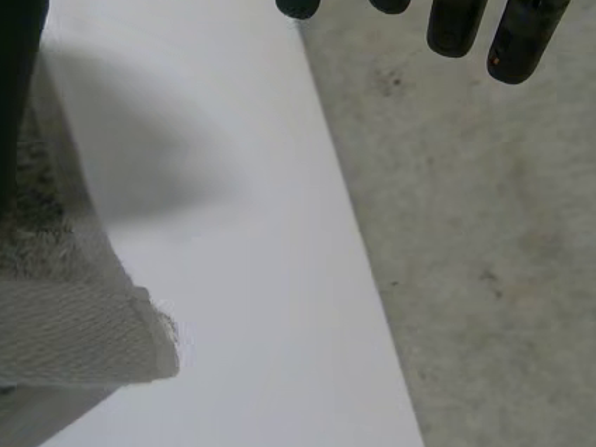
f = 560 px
does the spot at x=458, y=90 exceed 92 centimetres in distance from the camera
No
does the spot at x=541, y=432 exceed 90 centimetres in distance from the camera
No
does the spot at x=412, y=280 exceed 100 centimetres in distance from the camera
No
does the spot at x=503, y=173 exceed 24 centimetres in distance from the camera
Yes
does the spot at x=526, y=173 exceed 40 centimetres in distance from the camera
Yes
